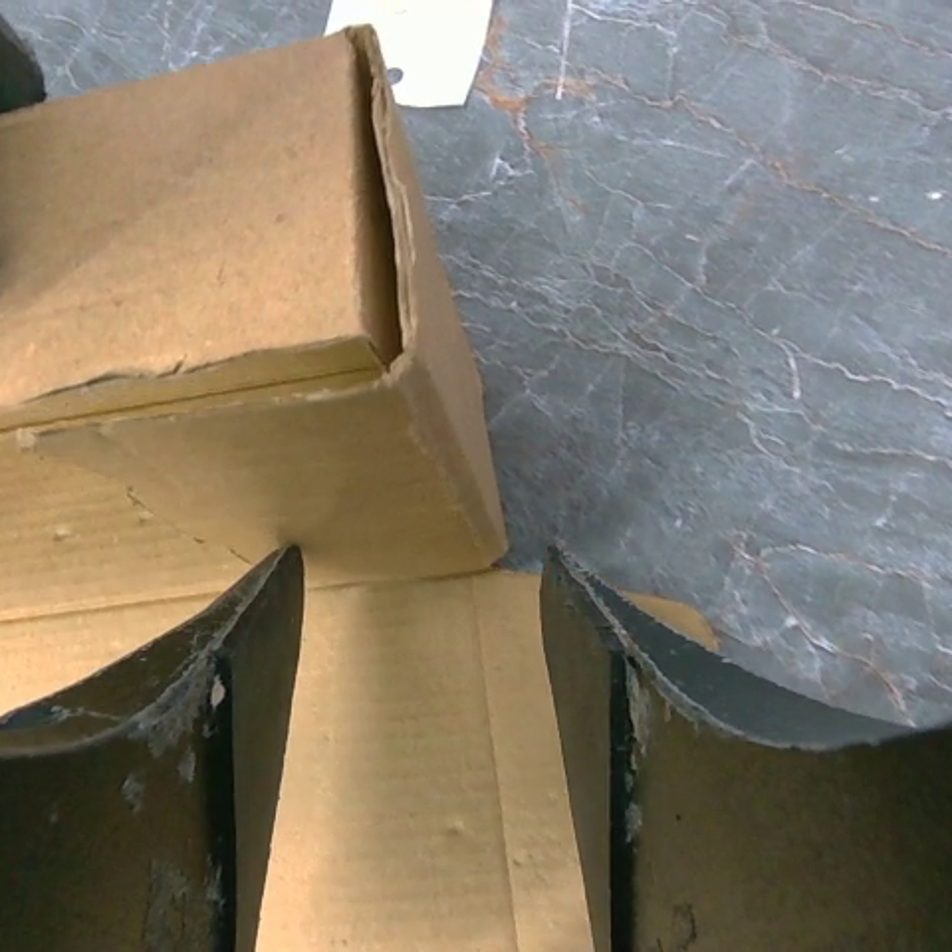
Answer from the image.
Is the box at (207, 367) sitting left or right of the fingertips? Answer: For the box at (207, 367), it's left.
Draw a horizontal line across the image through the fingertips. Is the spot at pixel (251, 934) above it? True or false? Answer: False.
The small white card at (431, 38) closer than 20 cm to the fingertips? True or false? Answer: true
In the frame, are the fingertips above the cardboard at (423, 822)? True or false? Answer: True.
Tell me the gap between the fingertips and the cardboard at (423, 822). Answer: 2.2 in.
